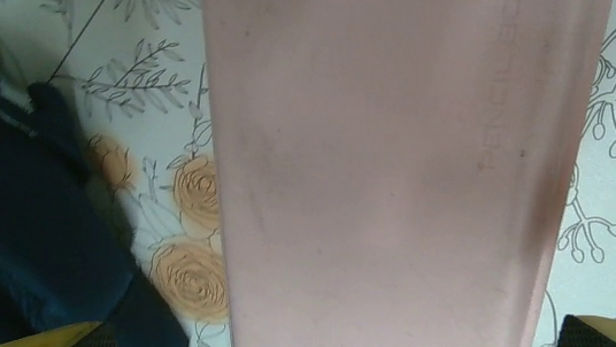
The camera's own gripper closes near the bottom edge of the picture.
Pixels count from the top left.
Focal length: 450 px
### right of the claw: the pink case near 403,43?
Yes.

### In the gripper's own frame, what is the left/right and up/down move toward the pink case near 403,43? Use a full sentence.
The alignment correction needed for the pink case near 403,43 in the end effector's frame is 0.014 m to the right and 0.056 m up.

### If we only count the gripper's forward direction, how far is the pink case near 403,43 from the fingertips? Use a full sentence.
The remaining forward travel before the fingers are even with the pink case near 403,43 is 0.028 m.

